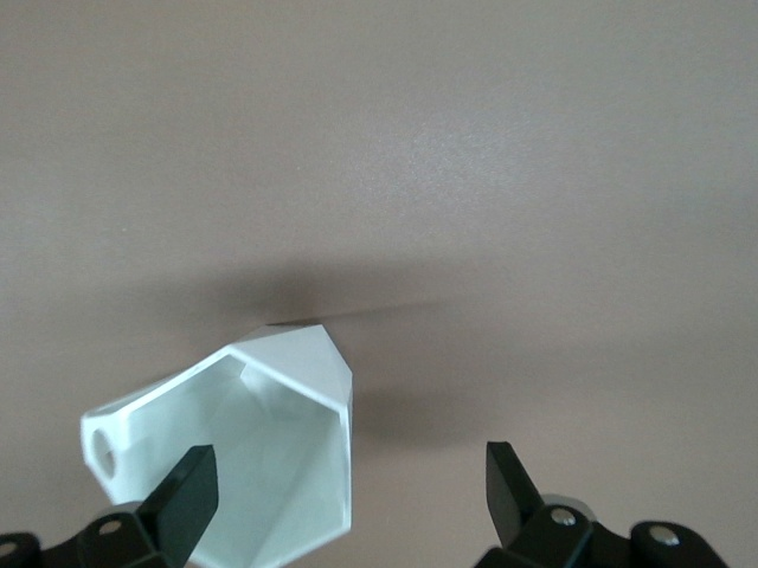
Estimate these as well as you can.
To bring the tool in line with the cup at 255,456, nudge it left.
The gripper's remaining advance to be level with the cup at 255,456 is five centimetres.
